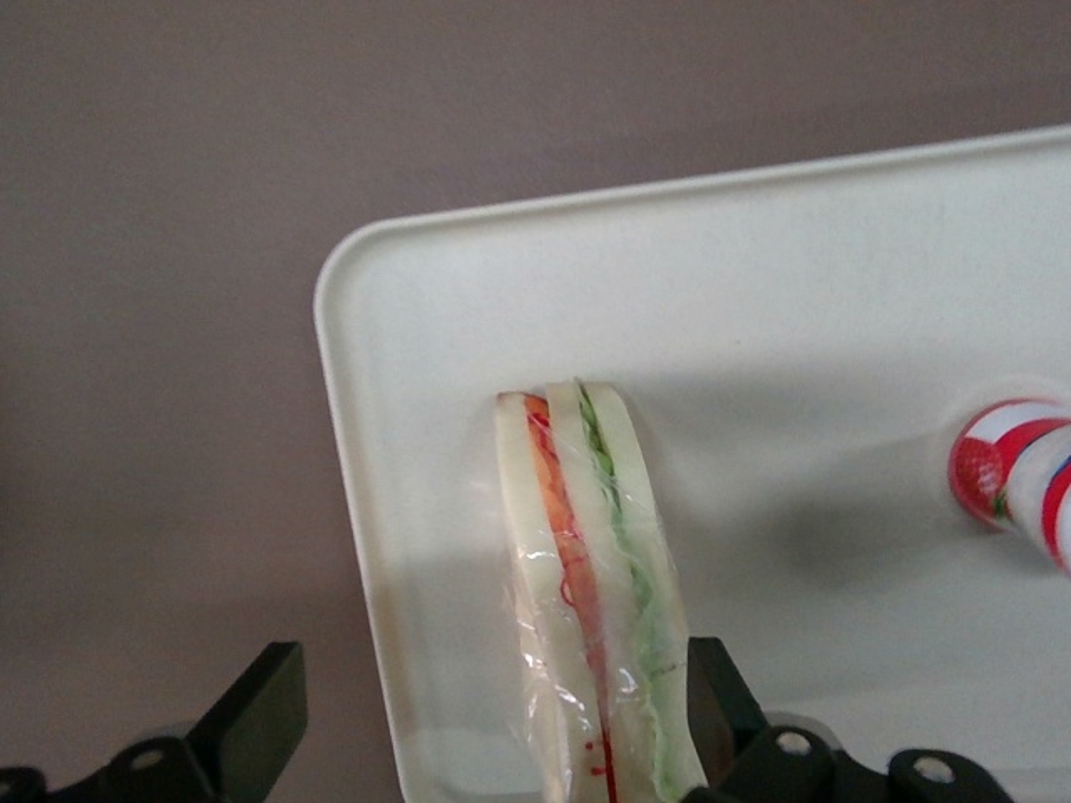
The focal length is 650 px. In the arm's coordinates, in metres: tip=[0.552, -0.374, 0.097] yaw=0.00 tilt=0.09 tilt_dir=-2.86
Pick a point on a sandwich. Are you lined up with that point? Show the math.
Sandwich: pixel (593, 586)
Spot straight below the gripper: (510, 560)
Error right in the picture ≈ 0.025 m
Error up in the picture ≈ -0.005 m
Picture right, in the arm's axes = (cos(yaw), sin(yaw)) = (cos(0.00), sin(0.00)) = (1.000, 0.000)
Picture up, in the arm's axes = (-sin(yaw), cos(yaw)) = (0.000, 1.000)
Move = error right · picture right + error up · picture up = 0.025 · (1.000, 0.000) + (-0.005) · (0.000, 1.000) = (0.025, -0.005) m
New position = tip + move = (0.552, -0.374) + (0.025, -0.005) = (0.577, -0.379) m
Length of the move = √(0.025² + (-0.005)²) = 0.025 m
Lined up (within 0.02 m)? 0.025 ≥ 0.02, so no
